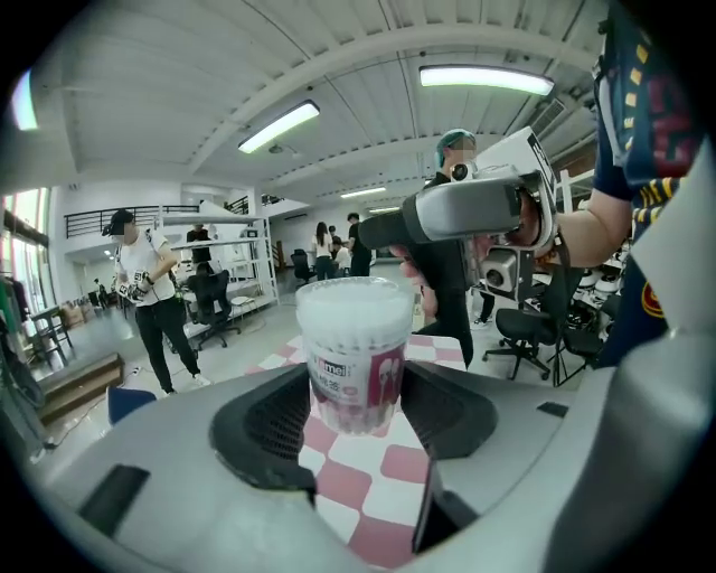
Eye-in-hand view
### point <204, 350> vs point <280, 235>, which is further away
[A] point <280, 235> [B] point <204, 350>
A

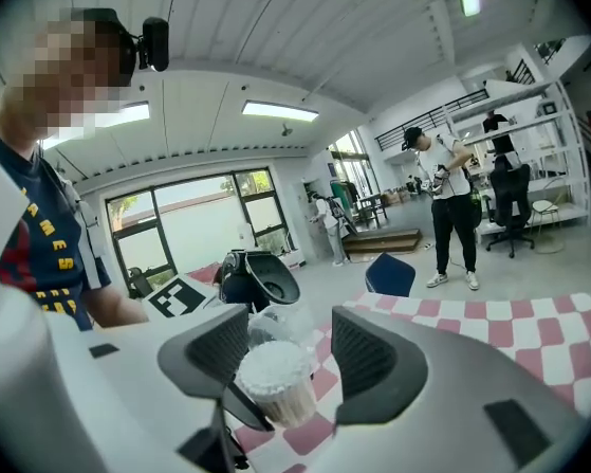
### point <359, 307> vs point <275, 179>, which is further away
[A] point <359, 307> [B] point <275, 179>
B

